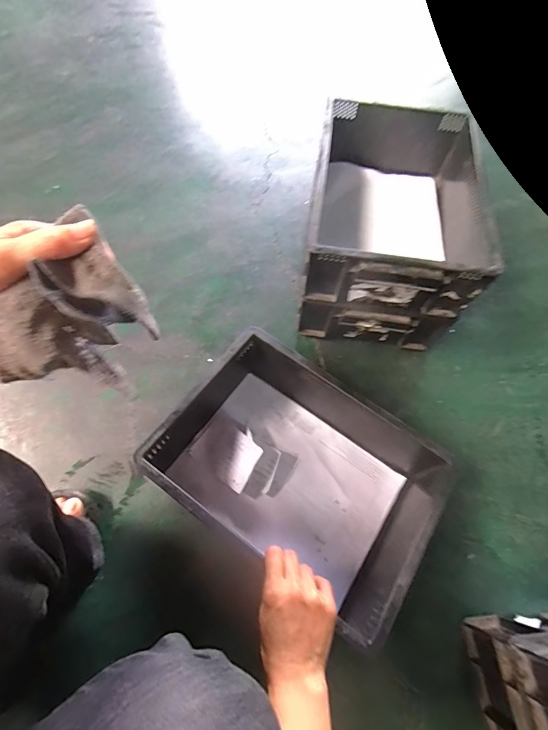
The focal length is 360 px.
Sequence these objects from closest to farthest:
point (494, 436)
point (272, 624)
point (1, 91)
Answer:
point (272, 624)
point (494, 436)
point (1, 91)

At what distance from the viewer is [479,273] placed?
454 millimetres

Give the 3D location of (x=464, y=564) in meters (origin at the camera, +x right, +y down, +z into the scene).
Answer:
(0.274, 0.288, 0.512)

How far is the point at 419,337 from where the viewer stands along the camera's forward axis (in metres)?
0.626

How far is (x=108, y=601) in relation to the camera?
1.600 ft

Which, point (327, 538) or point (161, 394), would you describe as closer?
point (327, 538)

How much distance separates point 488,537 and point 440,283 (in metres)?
0.382

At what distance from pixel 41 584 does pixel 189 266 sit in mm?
616

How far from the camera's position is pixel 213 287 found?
0.700 m

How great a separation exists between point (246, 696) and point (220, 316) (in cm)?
56.3

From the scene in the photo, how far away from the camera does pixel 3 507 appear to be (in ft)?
0.609

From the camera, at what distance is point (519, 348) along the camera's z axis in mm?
673

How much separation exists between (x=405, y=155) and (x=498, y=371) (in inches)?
17.52

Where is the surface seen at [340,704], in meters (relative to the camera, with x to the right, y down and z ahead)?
(0.084, 0.427, 0.446)

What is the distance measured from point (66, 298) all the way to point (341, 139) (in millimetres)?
623

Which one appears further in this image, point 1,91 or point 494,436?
point 1,91

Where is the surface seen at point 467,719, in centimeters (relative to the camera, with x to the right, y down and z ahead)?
(23.4, 43.0, 43.1)

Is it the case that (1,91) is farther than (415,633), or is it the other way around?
(1,91)

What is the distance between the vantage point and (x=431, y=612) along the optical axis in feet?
1.592

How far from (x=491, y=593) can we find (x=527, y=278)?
0.609m

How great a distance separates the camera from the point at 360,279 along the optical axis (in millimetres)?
487

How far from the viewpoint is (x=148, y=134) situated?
0.922 m

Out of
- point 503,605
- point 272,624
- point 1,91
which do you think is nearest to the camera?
point 272,624
